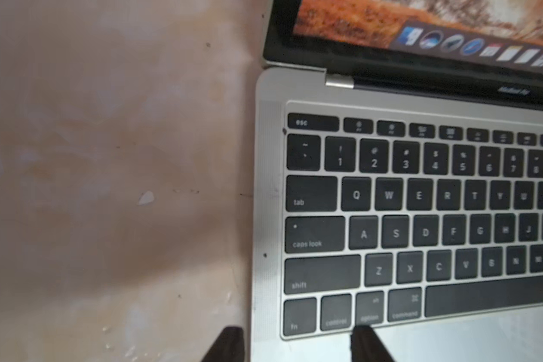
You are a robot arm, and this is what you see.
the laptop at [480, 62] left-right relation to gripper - Right
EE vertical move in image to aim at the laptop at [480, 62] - Up
